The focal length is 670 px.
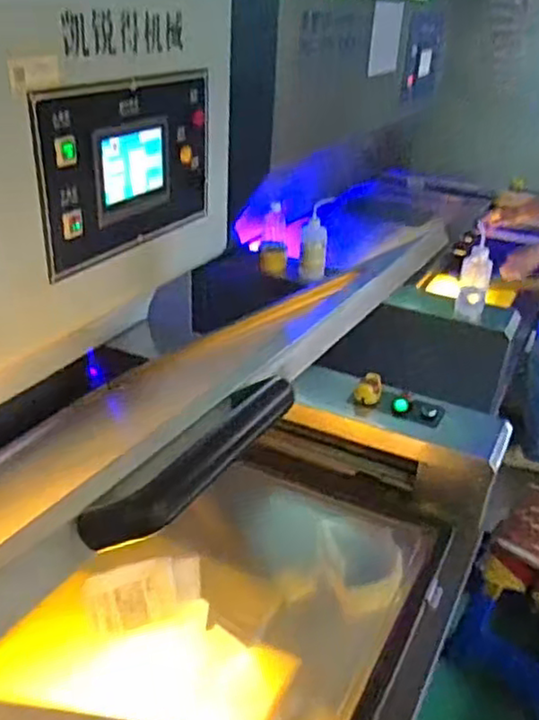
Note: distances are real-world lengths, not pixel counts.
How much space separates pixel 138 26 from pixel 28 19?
22.1cm

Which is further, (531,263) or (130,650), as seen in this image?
(531,263)

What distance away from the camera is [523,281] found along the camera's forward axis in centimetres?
240.0

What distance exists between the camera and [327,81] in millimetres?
2387

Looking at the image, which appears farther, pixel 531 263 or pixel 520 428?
pixel 520 428

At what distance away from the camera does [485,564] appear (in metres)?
1.844

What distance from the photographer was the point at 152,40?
1.048m

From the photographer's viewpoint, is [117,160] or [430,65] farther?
[430,65]

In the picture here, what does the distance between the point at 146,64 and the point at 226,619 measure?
918mm

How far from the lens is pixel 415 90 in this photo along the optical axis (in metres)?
2.699

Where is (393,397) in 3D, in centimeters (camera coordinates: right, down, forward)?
(24.3, 7.4, 131.4)

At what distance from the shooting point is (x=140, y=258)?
3.804ft

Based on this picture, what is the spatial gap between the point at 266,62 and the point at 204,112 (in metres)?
0.529

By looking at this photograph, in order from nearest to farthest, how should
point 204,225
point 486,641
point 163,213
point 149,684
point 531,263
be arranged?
point 149,684 < point 163,213 < point 204,225 < point 486,641 < point 531,263

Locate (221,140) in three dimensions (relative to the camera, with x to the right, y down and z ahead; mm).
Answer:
(-89, -404, 1270)

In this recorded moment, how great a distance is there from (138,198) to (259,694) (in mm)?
817

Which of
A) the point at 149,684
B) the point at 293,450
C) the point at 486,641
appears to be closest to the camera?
the point at 149,684

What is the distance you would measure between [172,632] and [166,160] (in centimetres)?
78.3

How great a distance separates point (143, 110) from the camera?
1.062m

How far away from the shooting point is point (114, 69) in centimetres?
99.2

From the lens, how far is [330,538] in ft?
4.122

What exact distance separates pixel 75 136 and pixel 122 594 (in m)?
0.741

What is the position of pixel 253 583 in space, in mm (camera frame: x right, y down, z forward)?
(-30, 412, 1210)
